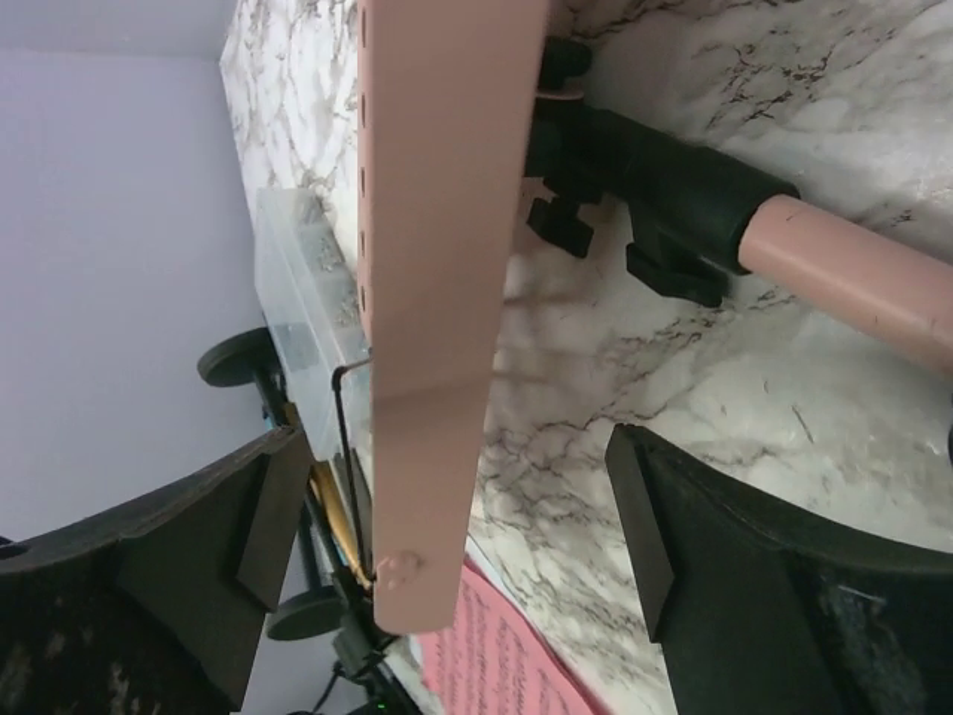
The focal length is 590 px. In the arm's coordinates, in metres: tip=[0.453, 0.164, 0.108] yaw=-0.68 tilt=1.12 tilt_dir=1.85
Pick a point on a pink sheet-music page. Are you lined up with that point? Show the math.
Pink sheet-music page: pixel (487, 663)
Spot straight below the gripper: (699, 372)
Gap right in the image ≈ -0.149 m
Gap up in the image ≈ -0.257 m
Image right, in the arm's axes = (cos(yaw), sin(yaw)) = (cos(-0.68), sin(-0.68)) = (0.778, -0.629)
Image up, in the arm's axes = (-sin(yaw), cos(yaw)) = (0.629, 0.778)
Move = gap right · image right + gap up · image up = -0.149 · (0.778, -0.629) + (-0.257) · (0.629, 0.778) = (-0.278, -0.106) m
Goal = tip + move = (0.453, 0.164) + (-0.278, -0.106) = (0.175, 0.058) m
Distance to move = √((-0.278)² + (-0.106)²) = 0.298 m
Lined up (within 0.02 m)? 0.298 ≥ 0.02, so no
